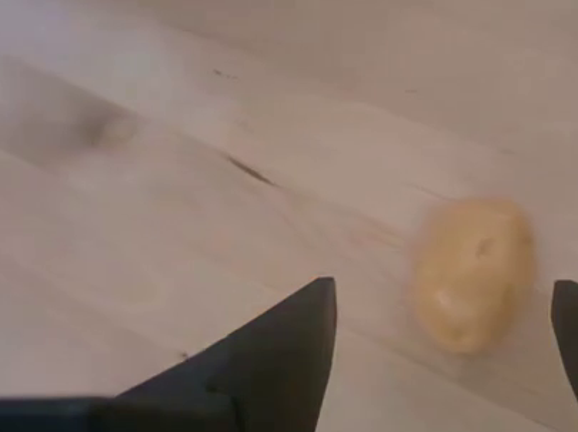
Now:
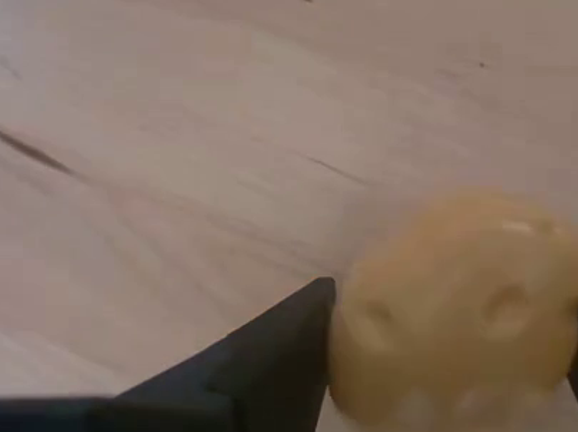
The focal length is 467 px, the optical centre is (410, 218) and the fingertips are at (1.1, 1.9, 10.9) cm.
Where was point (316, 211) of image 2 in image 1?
[410, 212]
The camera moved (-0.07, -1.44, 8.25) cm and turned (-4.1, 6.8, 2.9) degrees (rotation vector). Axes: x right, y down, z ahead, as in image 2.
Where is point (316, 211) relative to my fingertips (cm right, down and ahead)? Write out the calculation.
In image 1: (410, 212)
Lens distortion: small
Without the rotation = (410, 212) rotated by (4.1, -6.8, -2.9) degrees = (353, 180)
Shift in x = 353 - 316 = 37 px
Pixels from centre = 353 - 410 = -57 px
Depth = (focal length * move right - pixels from centre * move ahead) / shift = (467 * (-0.07) - (-57) * 8.25) / 37 = (-32.69 - (-470.25)) / 37 = 437.56 / 37 = 11.8 cm
Right of the camera = (x - centre x) * depth / focal length = (316 - 410) * 11.8 / 467 = -2.4 cm
Down from the camera = (y - centre y) * depth / focal length = (211 - 218) * 11.8 / 467 = -0.2 cm
Offset = (right, down, depth) - fingertips = (-2.4, -0.2, 11.8) - (1.1, 1.9, 10.9) = (-3.5, -2.1, 0.9) cm
Would the fingertips close on that exact spot? no
